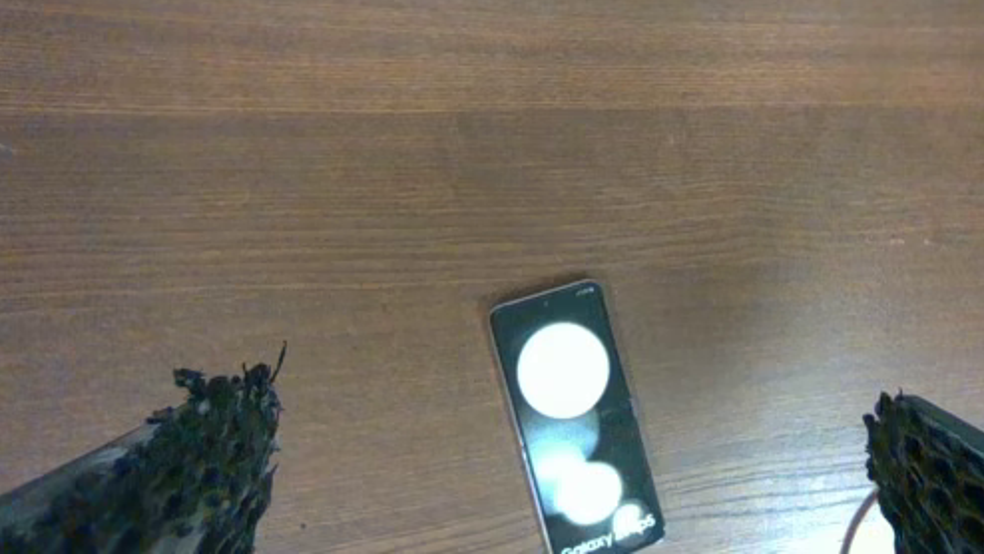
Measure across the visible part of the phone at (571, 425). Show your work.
True size ≈ 7.1 cm
Edge pixels: (520, 439), (633, 409)
Size in pixels = √((633 - 520)² + (439 - 409)²) = 117 px
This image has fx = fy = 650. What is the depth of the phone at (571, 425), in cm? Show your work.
Depth = focal length · true size / size in pixels = 650 · 7.1 / 117 = 39.4 cm
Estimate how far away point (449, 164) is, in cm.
39.3
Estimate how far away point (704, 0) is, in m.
0.45
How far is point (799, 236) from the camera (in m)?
0.45
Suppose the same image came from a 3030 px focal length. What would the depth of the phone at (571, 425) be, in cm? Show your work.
Depth = focal length · true size / size in pixels = 3030 · 7.1 / 117 = 183.9 cm
